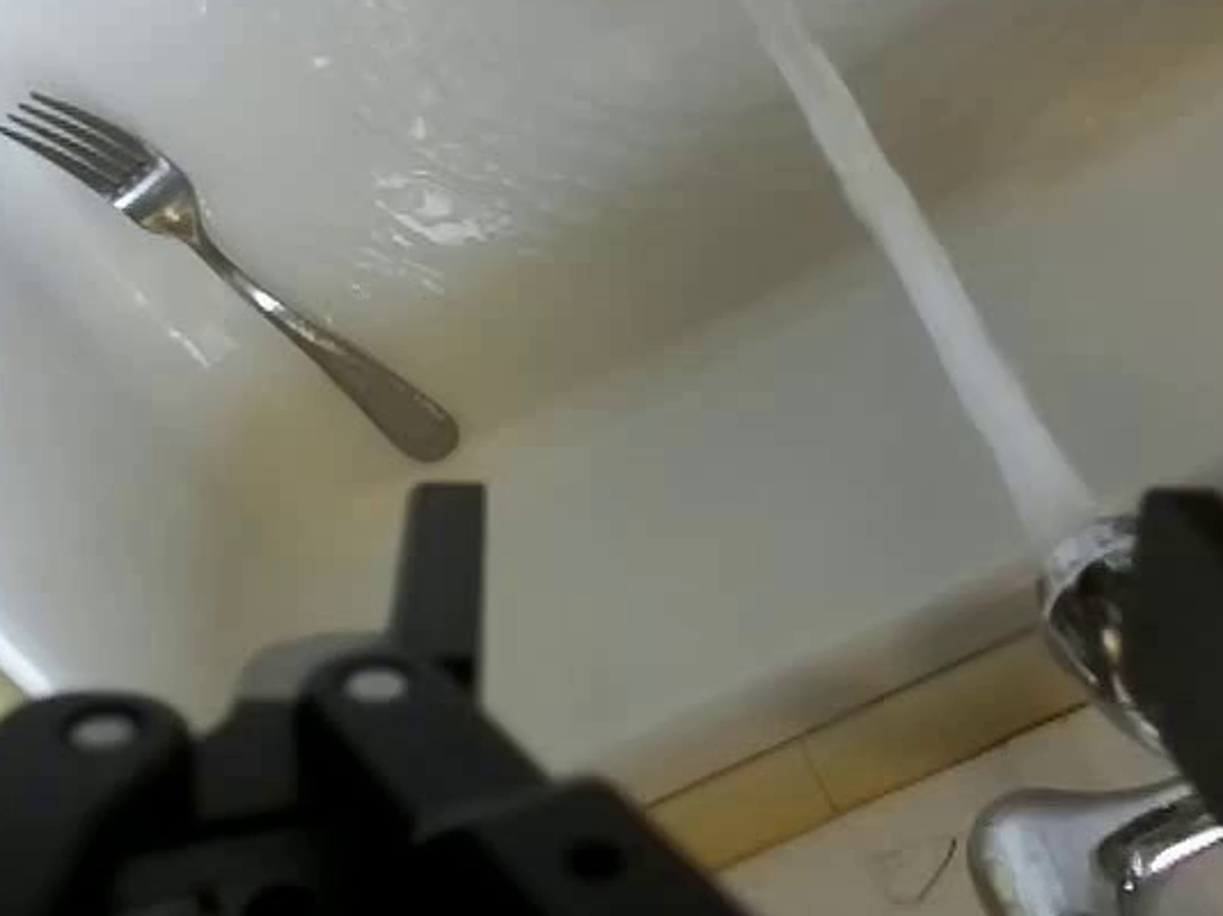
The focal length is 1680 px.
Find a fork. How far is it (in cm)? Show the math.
Location: (58, 131)
Endpoints: (26, 99), (456, 441)
Size in the image = √((456 − 26)² + (441 − 99)²) = 549 px
Real size ≈ 20.6 cm
Depth = focal length × real size ÷ size in the image = 1680 × 20.6 ÷ 549 = 63.0 cm
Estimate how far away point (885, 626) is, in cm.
54.3
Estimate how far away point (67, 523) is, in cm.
56.5
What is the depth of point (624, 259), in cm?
62.2
